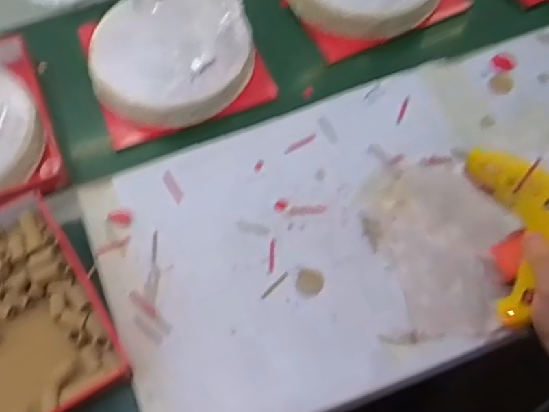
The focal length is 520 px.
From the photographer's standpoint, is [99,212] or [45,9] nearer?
[99,212]

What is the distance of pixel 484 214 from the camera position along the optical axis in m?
0.585

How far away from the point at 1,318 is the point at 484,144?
23.55 inches

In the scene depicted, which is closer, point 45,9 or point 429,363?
point 429,363

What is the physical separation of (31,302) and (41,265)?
0.041 meters

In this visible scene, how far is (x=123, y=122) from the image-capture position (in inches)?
25.80

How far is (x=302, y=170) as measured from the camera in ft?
2.066

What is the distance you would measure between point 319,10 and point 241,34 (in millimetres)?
147

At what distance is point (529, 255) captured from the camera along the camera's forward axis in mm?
500

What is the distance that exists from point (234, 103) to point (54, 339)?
1.178 feet

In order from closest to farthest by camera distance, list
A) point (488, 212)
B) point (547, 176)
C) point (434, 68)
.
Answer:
point (547, 176) → point (488, 212) → point (434, 68)

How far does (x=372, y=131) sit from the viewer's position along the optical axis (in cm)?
66.5

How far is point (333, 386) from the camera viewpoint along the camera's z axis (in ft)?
1.724

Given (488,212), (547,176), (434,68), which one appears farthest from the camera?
(434,68)

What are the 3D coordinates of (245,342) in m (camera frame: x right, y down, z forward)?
(-0.031, 0.145, 0.540)

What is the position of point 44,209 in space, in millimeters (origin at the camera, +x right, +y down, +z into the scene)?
(-262, 3, 570)

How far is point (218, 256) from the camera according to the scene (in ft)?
1.904

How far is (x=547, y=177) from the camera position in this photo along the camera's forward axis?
0.515 m

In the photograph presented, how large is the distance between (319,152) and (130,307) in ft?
0.949

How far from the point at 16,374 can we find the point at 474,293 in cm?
48.0

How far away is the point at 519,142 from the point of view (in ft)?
2.162

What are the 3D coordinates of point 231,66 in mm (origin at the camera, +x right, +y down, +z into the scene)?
(-53, -169, 640)

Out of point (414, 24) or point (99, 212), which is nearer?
point (99, 212)
